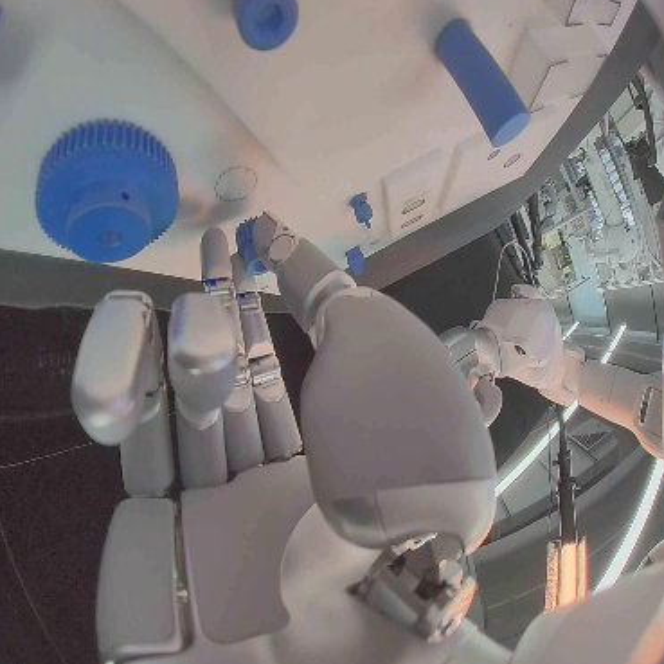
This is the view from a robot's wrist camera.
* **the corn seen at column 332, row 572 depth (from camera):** not in frame
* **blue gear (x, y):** column 107, row 189
